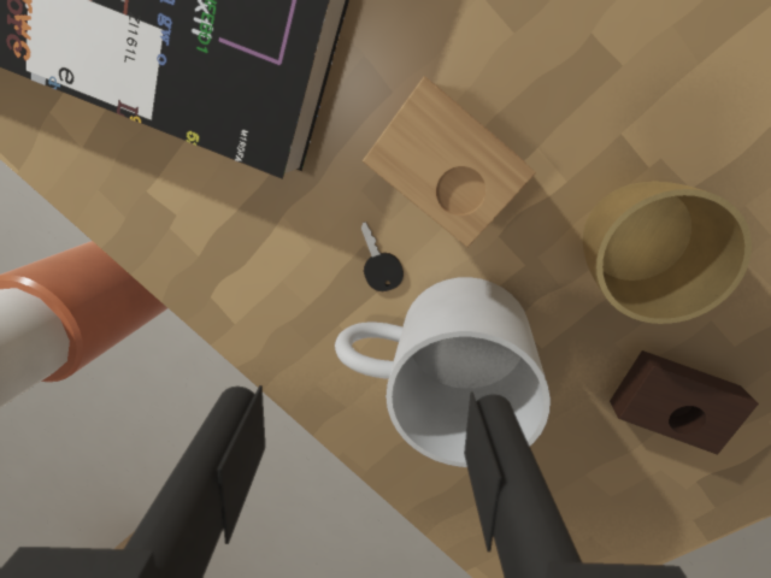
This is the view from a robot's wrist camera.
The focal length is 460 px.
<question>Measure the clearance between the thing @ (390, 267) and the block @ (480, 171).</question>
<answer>about 4.4 centimeters</answer>
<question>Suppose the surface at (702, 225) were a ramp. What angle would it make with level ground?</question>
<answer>about 82°</answer>
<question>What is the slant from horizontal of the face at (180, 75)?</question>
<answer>about 0°</answer>
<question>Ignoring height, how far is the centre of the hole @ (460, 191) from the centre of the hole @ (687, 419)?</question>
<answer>about 20.9 centimeters</answer>
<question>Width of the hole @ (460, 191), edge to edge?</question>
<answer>about 2.2 centimeters</answer>
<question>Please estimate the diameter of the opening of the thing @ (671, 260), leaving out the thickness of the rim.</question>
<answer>about 6.3 centimeters</answer>
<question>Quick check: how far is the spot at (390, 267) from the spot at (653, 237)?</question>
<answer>about 15.5 centimeters</answer>
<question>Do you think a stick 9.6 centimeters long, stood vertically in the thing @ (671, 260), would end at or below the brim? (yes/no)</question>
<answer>no</answer>
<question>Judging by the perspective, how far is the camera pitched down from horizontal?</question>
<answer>about 67°</answer>
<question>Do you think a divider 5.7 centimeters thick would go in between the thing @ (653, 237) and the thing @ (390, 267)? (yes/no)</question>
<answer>yes</answer>
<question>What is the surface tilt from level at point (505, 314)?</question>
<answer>about 90°</answer>
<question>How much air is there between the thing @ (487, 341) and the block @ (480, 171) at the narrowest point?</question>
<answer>about 4.1 centimeters</answer>
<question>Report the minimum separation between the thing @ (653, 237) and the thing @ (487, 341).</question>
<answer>about 4.4 centimeters</answer>
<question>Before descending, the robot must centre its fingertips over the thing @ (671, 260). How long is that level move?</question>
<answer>about 13.0 centimeters</answer>
